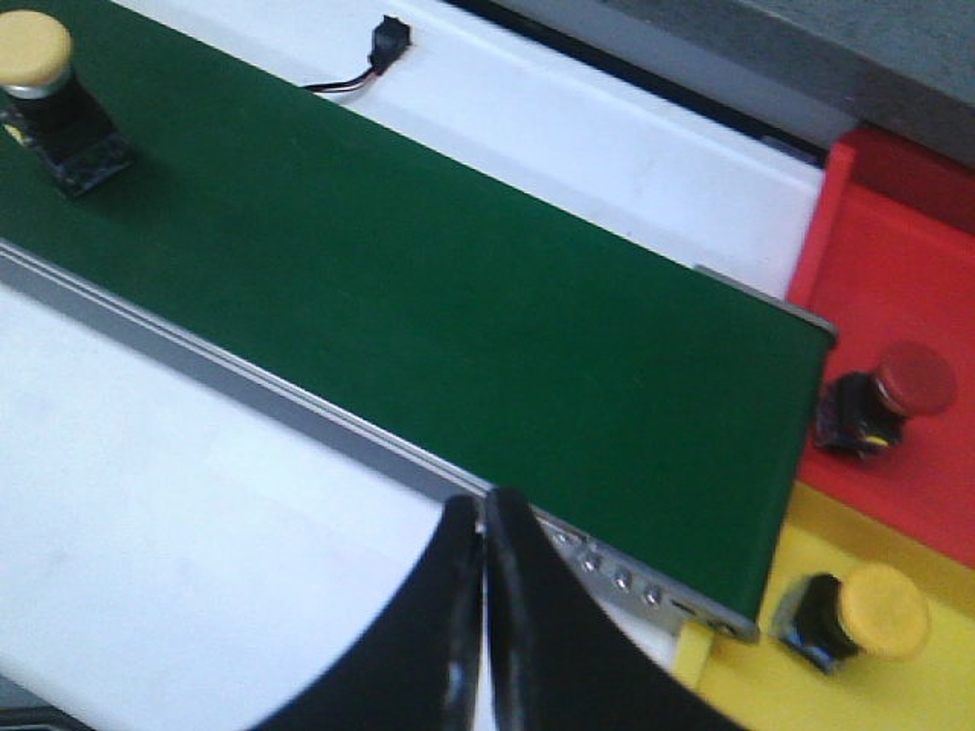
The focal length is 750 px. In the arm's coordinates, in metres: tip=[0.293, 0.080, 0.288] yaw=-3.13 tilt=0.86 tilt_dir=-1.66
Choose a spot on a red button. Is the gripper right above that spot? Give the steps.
Red button: at (919, 384)
Going straight down, the gripper lands at: (432, 688)
Gap right in the image ≈ 0.225 m
Gap up in the image ≈ 0.126 m
Image right, in the arm's axes = (cos(yaw), sin(yaw)) = (cos(-3.13), sin(-3.13)) = (-1.000, -0.012)
Image up, in the arm's axes = (-sin(yaw), cos(yaw)) = (0.012, -1.000)
Move = gap right × image right + gap up × image up = 0.225 × (-1.000, -0.012) + 0.126 × (0.012, -1.000) = (-0.223, -0.129) m
New position = tip + move = (0.293, 0.080) + (-0.223, -0.129) = (0.070, -0.049) m
Distance to move = √((-0.223)² + (-0.129)²) = 0.258 m
Lined up (within 0.02 m)? 0.258 ≥ 0.02, so no
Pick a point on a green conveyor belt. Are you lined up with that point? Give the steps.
Green conveyor belt: at (584, 372)
Going straight down, the gripper lands at: (432, 688)
Gap right in the image ≈ 0.064 m
Gap up in the image ≈ 0.128 m
Image right, in the arm's axes = (cos(yaw), sin(yaw)) = (cos(-3.13), sin(-3.13)) = (-1.000, -0.012)
Image up, in the arm's axes = (-sin(yaw), cos(yaw)) = (0.012, -1.000)
Move = gap right × image right + gap up × image up = 0.064 × (-1.000, -0.012) + 0.128 × (0.012, -1.000) = (-0.062, -0.129) m
New position = tip + move = (0.293, 0.080) + (-0.062, -0.129) = (0.231, -0.049) m
Distance to move = √((-0.062)² + (-0.129)²) = 0.143 m
Lined up (within 0.02 m)? 0.143 ≥ 0.02, so no
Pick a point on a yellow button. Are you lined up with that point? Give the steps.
Yellow button: at (885, 617)
Going straight down, the gripper lands at: (432, 688)
Gap right in the image ≈ 0.184 m
Gap up in the image ≈ 0.021 m
Image right, in the arm's axes = (cos(yaw), sin(yaw)) = (cos(-3.13), sin(-3.13)) = (-1.000, -0.012)
Image up, in the arm's axes = (-sin(yaw), cos(yaw)) = (0.012, -1.000)
Move = gap right × image right + gap up × image up = 0.184 × (-1.000, -0.012) + 0.021 × (0.012, -1.000) = (-0.184, -0.023) m
New position = tip + move = (0.293, 0.080) + (-0.184, -0.023) = (0.109, 0.057) m
Distance to move = √((-0.184)² + (-0.023)²) = 0.185 m
Lined up (within 0.02 m)? 0.185 ≥ 0.02, so no
